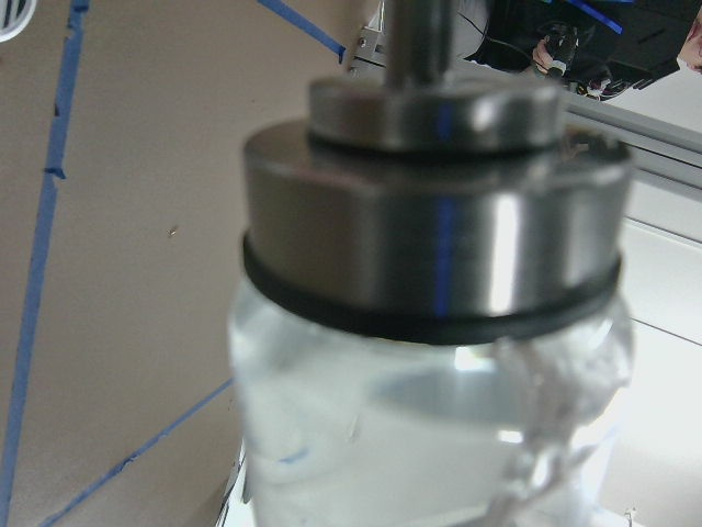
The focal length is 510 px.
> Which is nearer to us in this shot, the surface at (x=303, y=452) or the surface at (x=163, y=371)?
The surface at (x=303, y=452)
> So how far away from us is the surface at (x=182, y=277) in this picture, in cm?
About 41.5 cm
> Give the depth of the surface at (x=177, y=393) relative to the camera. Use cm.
About 48.9 cm
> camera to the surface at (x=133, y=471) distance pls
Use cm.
About 46.4 cm
